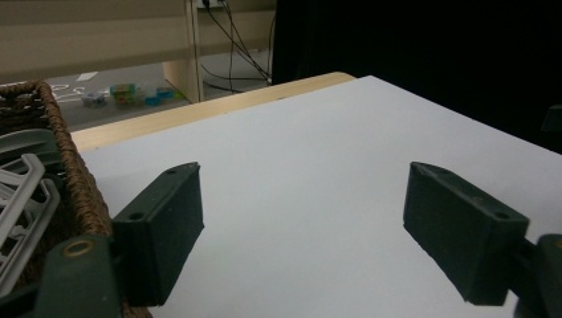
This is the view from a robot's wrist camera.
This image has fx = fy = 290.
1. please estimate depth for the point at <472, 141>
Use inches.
19.3 in
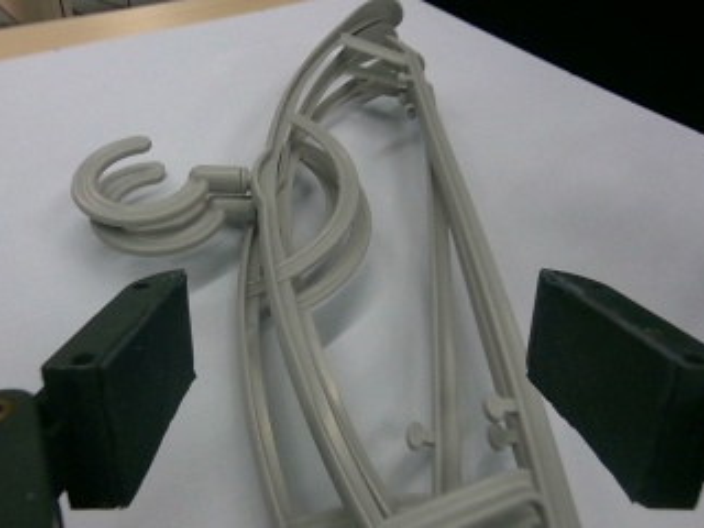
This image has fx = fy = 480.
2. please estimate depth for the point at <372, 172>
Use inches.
12.4 in
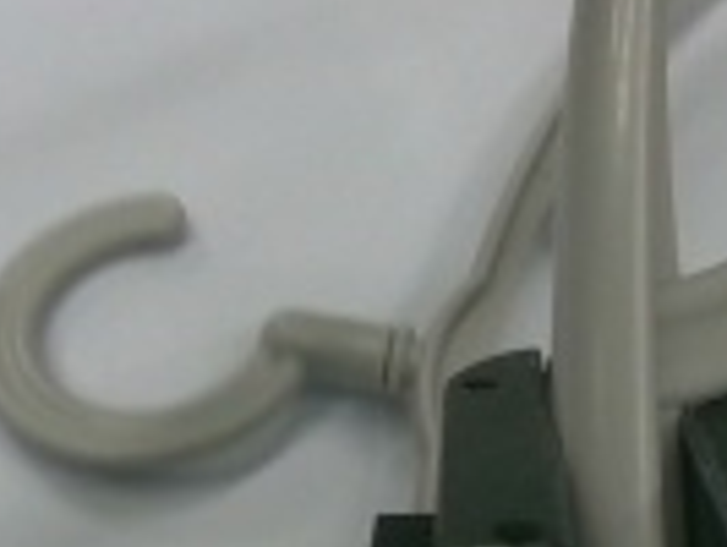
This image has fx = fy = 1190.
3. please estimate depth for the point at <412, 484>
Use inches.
8.5 in
